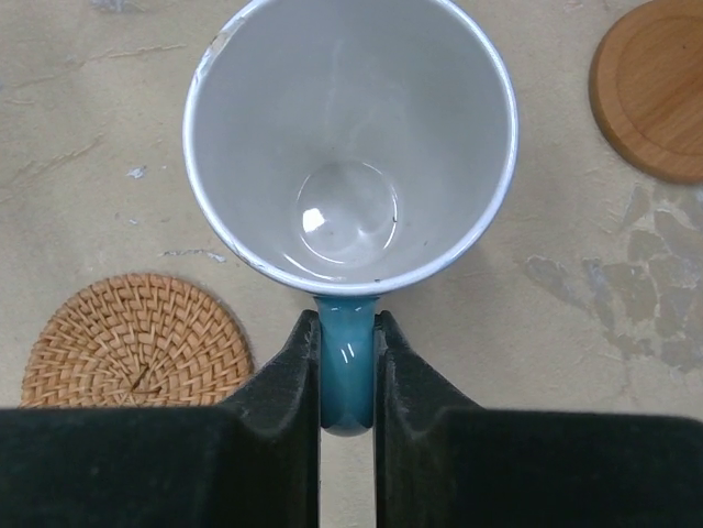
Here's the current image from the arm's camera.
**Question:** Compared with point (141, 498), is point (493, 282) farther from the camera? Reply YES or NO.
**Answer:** YES

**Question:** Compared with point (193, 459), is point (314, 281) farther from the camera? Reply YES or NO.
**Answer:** YES

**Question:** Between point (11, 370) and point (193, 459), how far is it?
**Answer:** My estimate is 22.3 centimeters.

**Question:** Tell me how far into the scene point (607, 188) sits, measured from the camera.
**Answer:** 22.2 centimeters.

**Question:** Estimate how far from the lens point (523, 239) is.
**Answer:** 21.8 centimeters, roughly.

